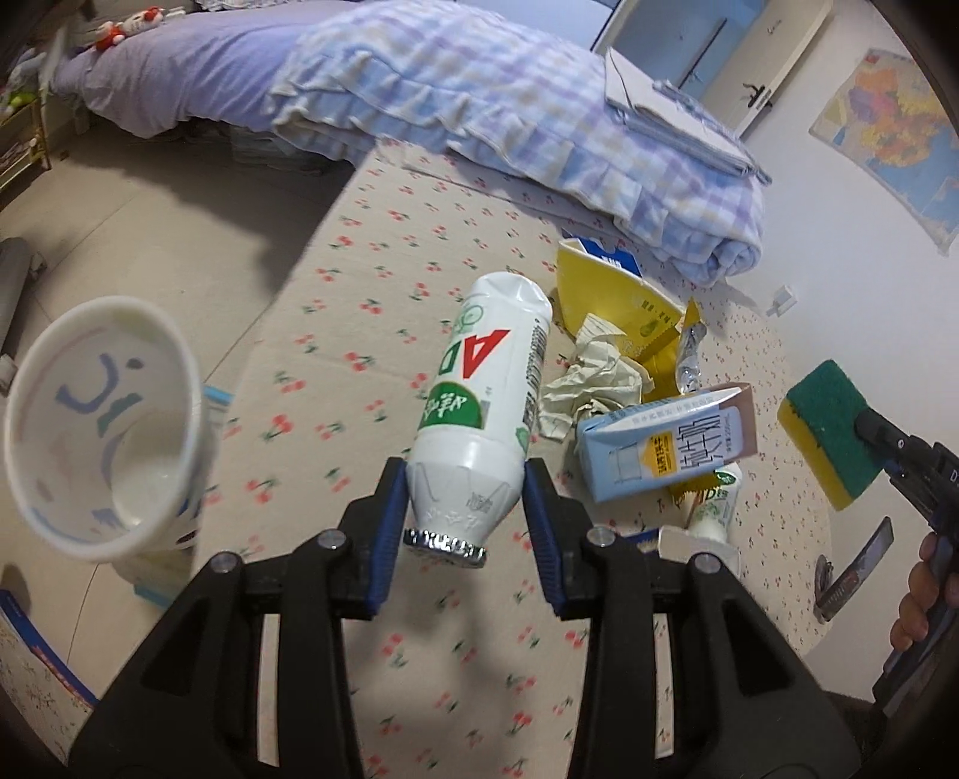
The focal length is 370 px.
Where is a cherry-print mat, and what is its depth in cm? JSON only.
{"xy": [371, 252], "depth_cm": 27.2}
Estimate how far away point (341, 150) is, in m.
0.467
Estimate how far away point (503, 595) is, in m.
0.181
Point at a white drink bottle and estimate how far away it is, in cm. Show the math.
Pixel: (485, 396)
Edge pixels: (426, 401), (532, 431)
Apparent span = √((532 - 426)² + (431 - 401)²) = 110 px
True span ≈ 3.6 cm
Distance from the camera = focal length · true span / apparent span = 370 · 3.6 / 110 = 12.1 cm
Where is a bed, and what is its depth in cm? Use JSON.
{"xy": [455, 90], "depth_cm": 32.9}
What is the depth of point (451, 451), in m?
0.105
